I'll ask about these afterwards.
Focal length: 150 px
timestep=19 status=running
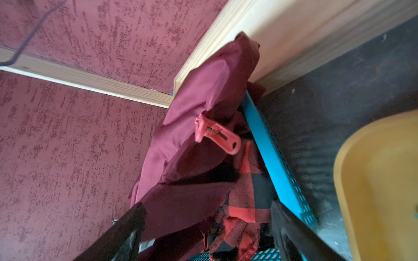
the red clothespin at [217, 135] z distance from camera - 13 centimeters
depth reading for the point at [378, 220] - 14 centimeters
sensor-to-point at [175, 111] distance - 18 centimeters
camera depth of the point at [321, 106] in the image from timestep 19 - 21 centimeters
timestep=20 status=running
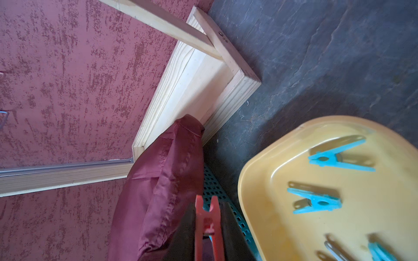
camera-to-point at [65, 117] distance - 49 centimeters
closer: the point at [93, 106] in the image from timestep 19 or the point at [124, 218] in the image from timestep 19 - The point at [124, 218] in the image from timestep 19
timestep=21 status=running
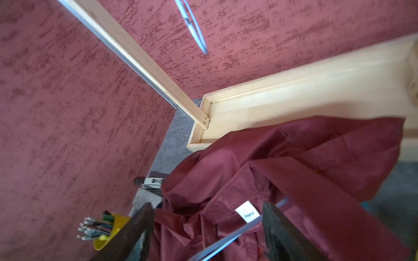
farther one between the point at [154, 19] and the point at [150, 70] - The point at [154, 19]
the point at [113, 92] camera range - 64 centimeters
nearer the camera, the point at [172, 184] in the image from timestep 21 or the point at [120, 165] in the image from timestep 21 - The point at [172, 184] in the image from timestep 21
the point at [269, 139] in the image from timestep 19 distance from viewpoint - 16 centimeters
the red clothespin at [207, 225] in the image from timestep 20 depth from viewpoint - 7 centimeters
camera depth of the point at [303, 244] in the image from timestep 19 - 6 centimeters
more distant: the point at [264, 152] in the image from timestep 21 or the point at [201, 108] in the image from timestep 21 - The point at [201, 108] in the image from timestep 21
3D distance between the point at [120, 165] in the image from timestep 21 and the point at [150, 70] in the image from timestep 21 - 45 centimeters
